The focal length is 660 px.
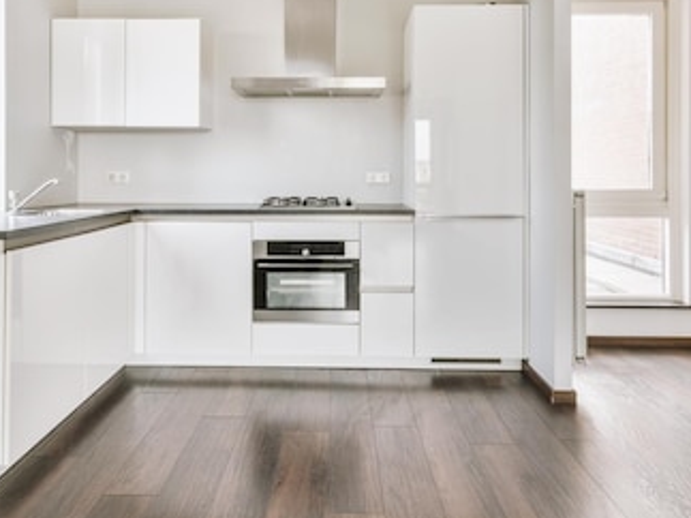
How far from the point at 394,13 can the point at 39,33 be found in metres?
2.24

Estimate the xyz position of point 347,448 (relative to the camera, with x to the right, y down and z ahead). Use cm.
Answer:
(0, 75, 277)

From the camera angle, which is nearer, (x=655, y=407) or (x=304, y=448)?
(x=304, y=448)

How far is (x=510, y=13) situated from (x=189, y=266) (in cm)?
229

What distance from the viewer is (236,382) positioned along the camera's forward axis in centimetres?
370

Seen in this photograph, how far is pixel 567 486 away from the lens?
8.08ft

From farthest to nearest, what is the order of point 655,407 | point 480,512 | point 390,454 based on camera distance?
point 655,407, point 390,454, point 480,512

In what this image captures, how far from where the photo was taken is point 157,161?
4.40 meters

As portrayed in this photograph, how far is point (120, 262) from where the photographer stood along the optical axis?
354cm

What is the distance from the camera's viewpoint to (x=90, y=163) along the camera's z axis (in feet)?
14.4

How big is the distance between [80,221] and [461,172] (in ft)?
6.58

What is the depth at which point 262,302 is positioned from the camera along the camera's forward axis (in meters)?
3.81

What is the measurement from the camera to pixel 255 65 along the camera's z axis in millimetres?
4351

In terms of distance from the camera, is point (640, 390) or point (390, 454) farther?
point (640, 390)

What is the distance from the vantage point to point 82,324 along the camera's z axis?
3.01 m

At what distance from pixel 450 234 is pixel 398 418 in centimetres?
111

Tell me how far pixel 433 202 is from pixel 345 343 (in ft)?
3.09

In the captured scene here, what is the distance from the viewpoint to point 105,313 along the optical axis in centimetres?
333

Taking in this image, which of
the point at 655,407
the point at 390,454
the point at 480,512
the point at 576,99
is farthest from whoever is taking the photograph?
the point at 576,99

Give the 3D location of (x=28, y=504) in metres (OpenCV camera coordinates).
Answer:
(-1.07, 0.81, 2.27)

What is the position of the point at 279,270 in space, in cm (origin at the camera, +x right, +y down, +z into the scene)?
(-39, 6, 380)

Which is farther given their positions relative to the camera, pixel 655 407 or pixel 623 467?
pixel 655 407

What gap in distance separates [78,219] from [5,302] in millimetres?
714
